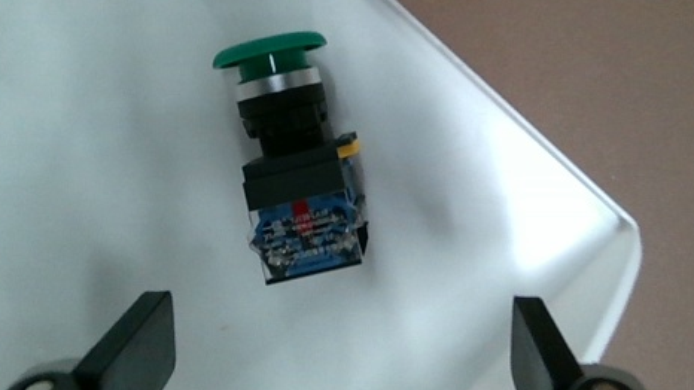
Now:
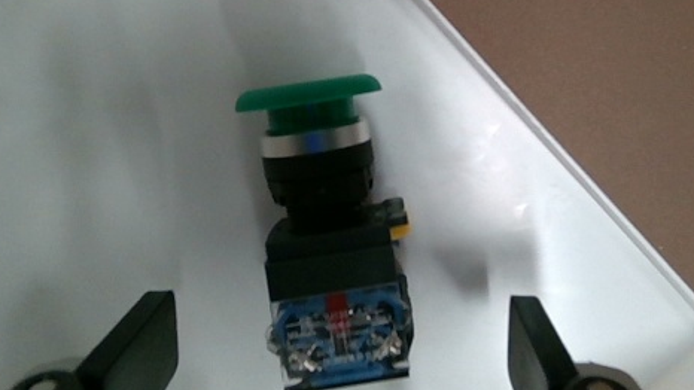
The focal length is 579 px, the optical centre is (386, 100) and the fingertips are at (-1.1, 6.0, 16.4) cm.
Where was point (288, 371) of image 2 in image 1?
[267, 265]
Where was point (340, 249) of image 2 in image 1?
[299, 166]
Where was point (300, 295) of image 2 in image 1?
[271, 204]
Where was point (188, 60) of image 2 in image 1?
[179, 37]
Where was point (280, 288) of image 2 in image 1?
[256, 200]
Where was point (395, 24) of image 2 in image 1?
out of view
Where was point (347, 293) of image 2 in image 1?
[307, 200]
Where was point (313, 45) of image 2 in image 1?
[277, 16]
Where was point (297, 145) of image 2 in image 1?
[260, 87]
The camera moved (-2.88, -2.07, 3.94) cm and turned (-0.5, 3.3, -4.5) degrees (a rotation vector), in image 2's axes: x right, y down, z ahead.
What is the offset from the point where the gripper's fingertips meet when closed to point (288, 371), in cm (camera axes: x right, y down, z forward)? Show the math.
Same point in image 1: (267, 265)
Lens distortion: small
Corrected for the turn = (267, 265) rotated by (0.5, -3.3, 4.5) degrees = (220, 251)
Shift in y = 251 - 371 = -120 px
Pixels from centre = 251 - 100 = 151 px
Depth = (focal length * move down - pixels from centre * move ahead) / shift = (579 * (-2.07) - 151 * 3.94) / (-120) = (-1198.53 - 594.94) / (-120) = -1793.47 / (-120) = 14.9 cm
Right of the camera = (x - centre x) * depth / focal length = (288 - 386) * 14.9 / 579 = -2.5 cm
Down from the camera = (y - centre y) * depth / focal length = (371 - 100) * 14.9 / 579 = 7.0 cm
Offset = (right, down, depth) - fingertips = (-2.5, 7.0, 14.9) - (-1.1, 6.0, 16.4) = (-1.4, 1.0, -1.5) cm
Is that point where the fingertips would close? yes
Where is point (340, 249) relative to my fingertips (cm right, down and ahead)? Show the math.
Same point in image 1: (299, 166)
Lens distortion: small
Corrected for the turn = (299, 166) rotated by (0.5, -3.3, 4.5) degrees = (260, 153)
Shift in y = 153 - 249 = -96 px
Pixels from centre = 153 - 100 = 53 px
Depth = (focal length * move down - pixels from centre * move ahead) / shift = (579 * (-2.07) - 53 * 3.94) / (-96) = (-1198.53 - 208.82) / (-96) = -1407.35 / (-96) = 14.7 cm
Right of the camera = (x - centre x) * depth / focal length = (340 - 386) * 14.7 / 579 = -1.2 cm
Down from the camera = (y - centre y) * depth / focal length = (249 - 100) * 14.7 / 579 = 3.8 cm
Offset = (right, down, depth) - fingertips = (-1.2, 3.8, 14.7) - (-1.1, 6.0, 16.4) = (-0.1, -2.2, -1.7) cm
Is that point where the fingertips would close? no
